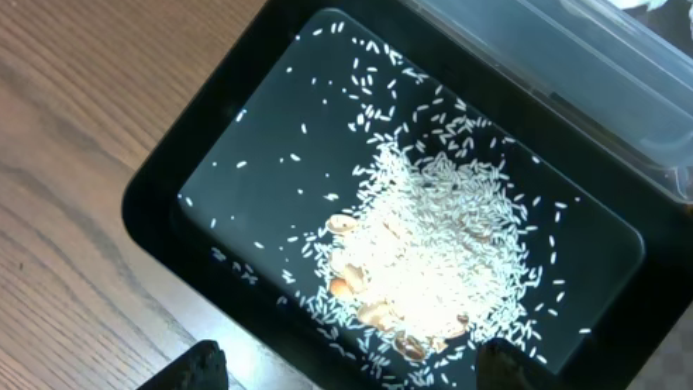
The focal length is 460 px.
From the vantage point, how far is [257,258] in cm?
27.9

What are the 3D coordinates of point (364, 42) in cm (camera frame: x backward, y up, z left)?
(-28.3, 9.3, -1.1)

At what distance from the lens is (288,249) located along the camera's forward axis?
278mm

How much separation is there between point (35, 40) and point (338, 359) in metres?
0.278

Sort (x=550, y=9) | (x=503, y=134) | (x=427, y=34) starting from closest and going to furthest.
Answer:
1. (x=550, y=9)
2. (x=427, y=34)
3. (x=503, y=134)

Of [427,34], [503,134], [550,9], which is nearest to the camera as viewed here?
[550,9]

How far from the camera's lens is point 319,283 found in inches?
10.87

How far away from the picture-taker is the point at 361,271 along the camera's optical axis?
0.272 meters

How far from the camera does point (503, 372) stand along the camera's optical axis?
0.249 feet

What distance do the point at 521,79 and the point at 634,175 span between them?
8.1 centimetres

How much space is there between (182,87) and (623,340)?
300 millimetres

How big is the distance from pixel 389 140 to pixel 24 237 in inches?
9.33

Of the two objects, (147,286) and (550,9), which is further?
(147,286)

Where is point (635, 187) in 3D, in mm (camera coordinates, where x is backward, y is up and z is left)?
(-248, 4, -158)

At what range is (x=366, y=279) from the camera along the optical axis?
271 millimetres

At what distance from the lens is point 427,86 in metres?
0.280

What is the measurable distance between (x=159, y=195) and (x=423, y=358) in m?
0.183

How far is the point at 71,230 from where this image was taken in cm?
28.5

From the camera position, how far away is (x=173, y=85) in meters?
0.288

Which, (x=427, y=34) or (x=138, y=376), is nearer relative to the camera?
(x=427, y=34)

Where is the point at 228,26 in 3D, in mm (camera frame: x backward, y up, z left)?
(-289, 106, 74)

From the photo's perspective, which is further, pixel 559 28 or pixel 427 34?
pixel 427 34

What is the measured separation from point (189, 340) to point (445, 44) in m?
0.231
